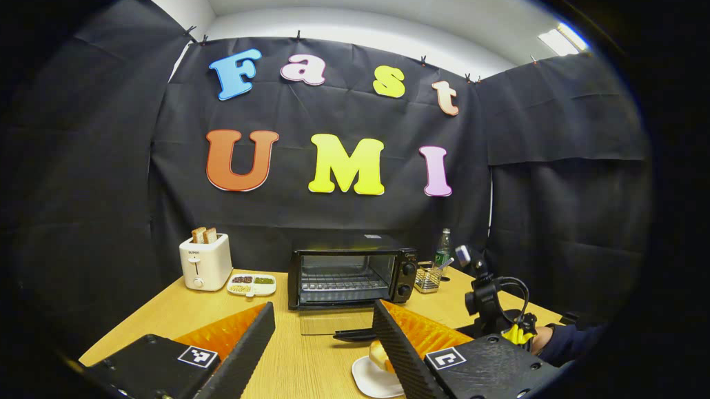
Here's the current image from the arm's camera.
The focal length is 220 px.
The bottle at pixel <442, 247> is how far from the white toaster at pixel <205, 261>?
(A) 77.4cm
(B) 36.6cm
A
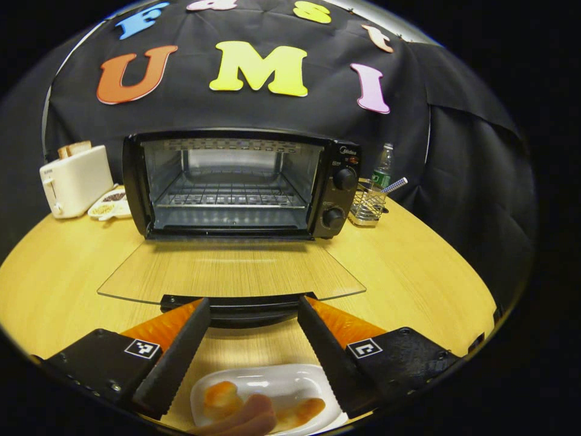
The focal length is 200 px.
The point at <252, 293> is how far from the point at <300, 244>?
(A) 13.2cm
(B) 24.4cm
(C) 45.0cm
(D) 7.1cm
A
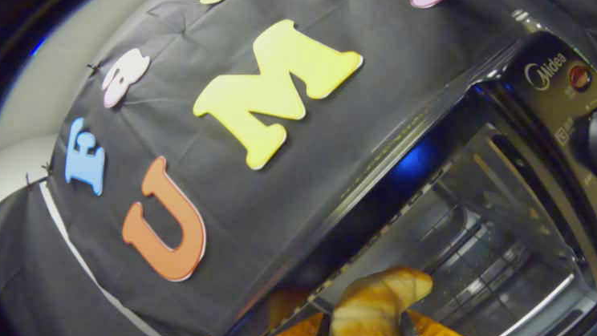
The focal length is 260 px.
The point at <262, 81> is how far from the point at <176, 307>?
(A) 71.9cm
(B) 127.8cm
A
